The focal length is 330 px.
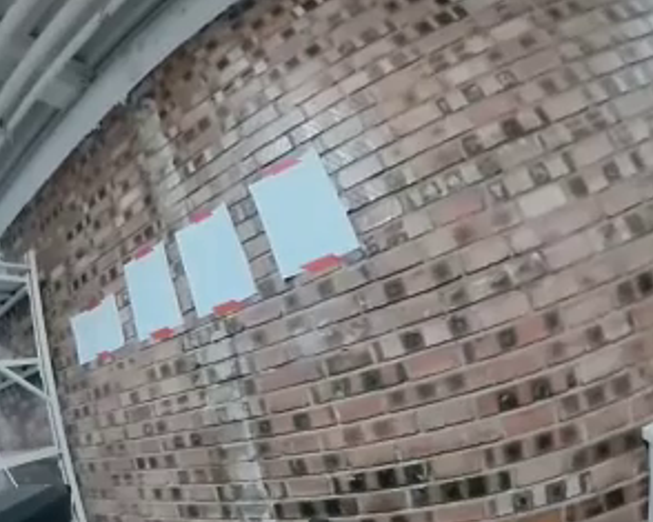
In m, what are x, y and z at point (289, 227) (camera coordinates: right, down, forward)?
(-0.095, -0.090, 0.932)

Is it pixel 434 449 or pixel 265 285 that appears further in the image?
pixel 265 285

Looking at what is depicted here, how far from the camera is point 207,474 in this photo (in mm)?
847

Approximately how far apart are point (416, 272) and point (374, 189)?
8.82 inches

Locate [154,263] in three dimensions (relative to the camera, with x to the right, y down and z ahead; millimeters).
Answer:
(-564, -9, 1033)

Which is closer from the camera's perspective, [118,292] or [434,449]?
[434,449]

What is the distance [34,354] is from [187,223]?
111.7cm

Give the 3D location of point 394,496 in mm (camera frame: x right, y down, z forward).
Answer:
(207, 546, 740)

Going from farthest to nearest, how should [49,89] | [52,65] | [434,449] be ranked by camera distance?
1. [49,89]
2. [52,65]
3. [434,449]

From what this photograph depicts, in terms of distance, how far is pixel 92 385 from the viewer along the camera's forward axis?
1022 mm

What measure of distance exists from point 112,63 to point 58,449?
1814mm

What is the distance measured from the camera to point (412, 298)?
82.9 centimetres

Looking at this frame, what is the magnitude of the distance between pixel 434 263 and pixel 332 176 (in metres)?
0.332

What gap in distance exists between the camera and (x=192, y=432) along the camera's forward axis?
34.94 inches

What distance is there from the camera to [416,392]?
785 millimetres

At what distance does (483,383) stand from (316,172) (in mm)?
646

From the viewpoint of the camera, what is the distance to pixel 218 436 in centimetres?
86.7

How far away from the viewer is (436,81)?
2.960 ft

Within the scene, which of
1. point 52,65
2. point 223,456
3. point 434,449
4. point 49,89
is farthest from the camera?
point 49,89

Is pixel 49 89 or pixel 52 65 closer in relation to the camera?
pixel 52 65

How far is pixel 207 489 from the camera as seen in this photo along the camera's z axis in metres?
0.837

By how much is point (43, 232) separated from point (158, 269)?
86.8cm

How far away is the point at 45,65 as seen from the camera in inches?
41.80
